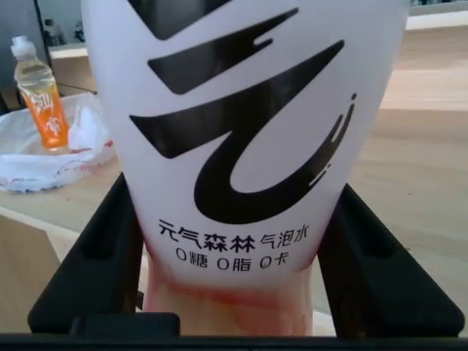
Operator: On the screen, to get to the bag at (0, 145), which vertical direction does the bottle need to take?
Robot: Down
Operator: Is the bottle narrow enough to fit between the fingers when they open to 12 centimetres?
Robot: Yes
